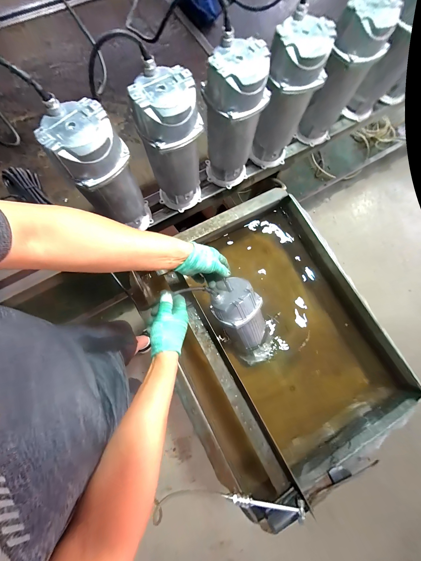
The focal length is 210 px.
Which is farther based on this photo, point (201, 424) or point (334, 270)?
point (334, 270)

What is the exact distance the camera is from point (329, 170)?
1.708 m

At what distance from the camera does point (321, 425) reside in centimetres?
63.2

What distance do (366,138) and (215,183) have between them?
75.13 inches

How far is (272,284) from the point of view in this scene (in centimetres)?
83.3

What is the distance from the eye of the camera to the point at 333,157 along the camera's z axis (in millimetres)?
1684

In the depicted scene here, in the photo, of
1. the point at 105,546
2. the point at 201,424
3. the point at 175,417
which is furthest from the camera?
the point at 175,417

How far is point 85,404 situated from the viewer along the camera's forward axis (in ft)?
1.014

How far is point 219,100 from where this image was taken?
0.432 m

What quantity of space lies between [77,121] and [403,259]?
2.052 meters

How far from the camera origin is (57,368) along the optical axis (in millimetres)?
277

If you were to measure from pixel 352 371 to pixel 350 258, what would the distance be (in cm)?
109.5

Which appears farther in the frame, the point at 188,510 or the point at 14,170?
the point at 188,510

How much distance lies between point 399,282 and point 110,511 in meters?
1.884

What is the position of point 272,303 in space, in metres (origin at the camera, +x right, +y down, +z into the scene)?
(0.247, 0.093, 0.832)

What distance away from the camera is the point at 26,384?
0.231 meters

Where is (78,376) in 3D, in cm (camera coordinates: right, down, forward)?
(-19.8, 14.5, 31.1)

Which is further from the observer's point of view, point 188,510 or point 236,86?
point 188,510

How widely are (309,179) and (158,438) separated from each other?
78.93 inches

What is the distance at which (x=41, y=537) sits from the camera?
17.6cm

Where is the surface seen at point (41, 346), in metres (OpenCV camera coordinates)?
(-0.210, 0.081, 0.256)

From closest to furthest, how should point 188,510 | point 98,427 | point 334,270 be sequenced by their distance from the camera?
point 98,427 < point 334,270 < point 188,510

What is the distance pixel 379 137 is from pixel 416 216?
743 millimetres
